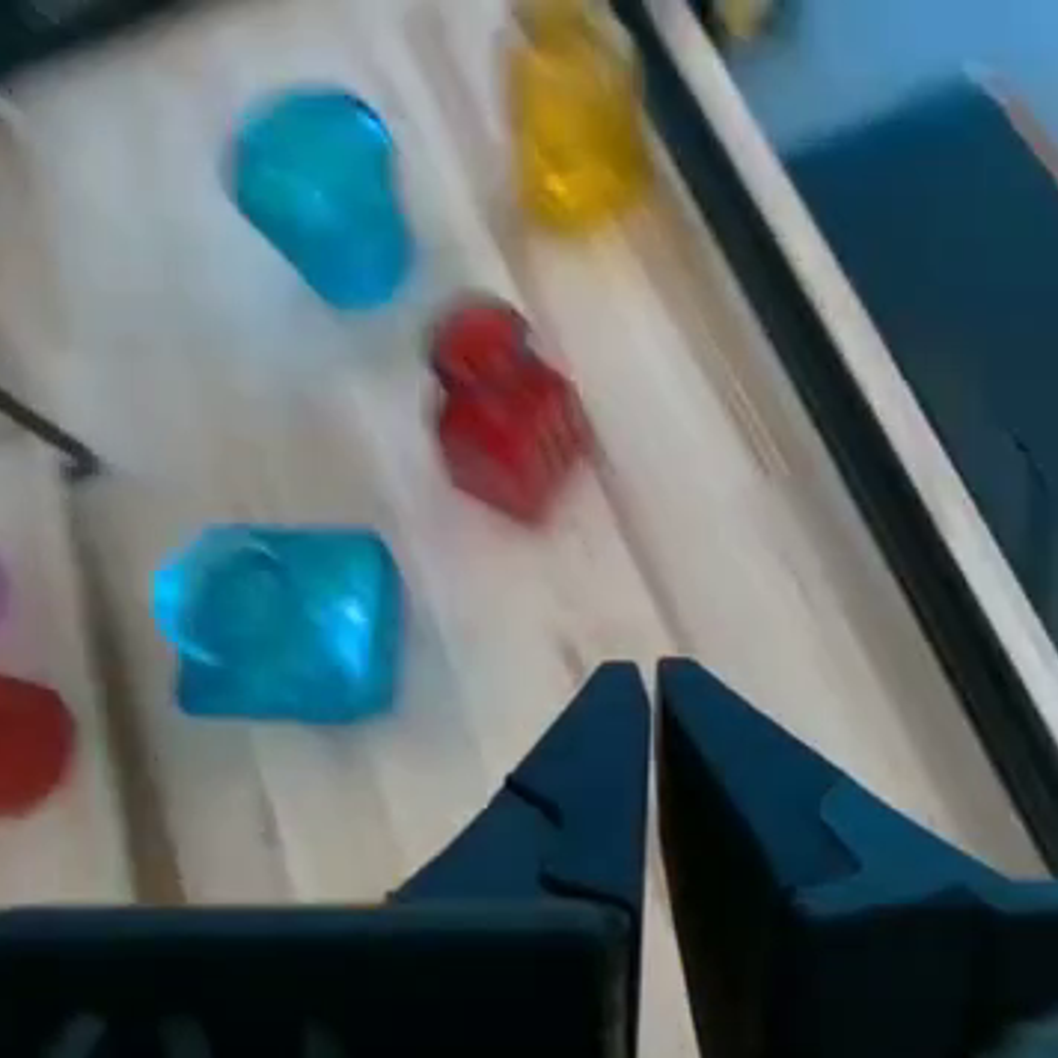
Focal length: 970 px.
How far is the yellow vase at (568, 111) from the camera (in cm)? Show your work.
Real size ≈ 5.4 cm
Endpoints: (512, 118), (639, 104)
Size in pixels = √((639 - 512)² + (118 - 104)²) = 128 px
Depth = focal length · real size / size in pixels = 970 · 5.4 / 128 = 40.9 cm
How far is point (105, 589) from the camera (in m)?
0.43
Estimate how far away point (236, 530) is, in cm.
29.8
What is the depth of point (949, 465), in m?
0.41
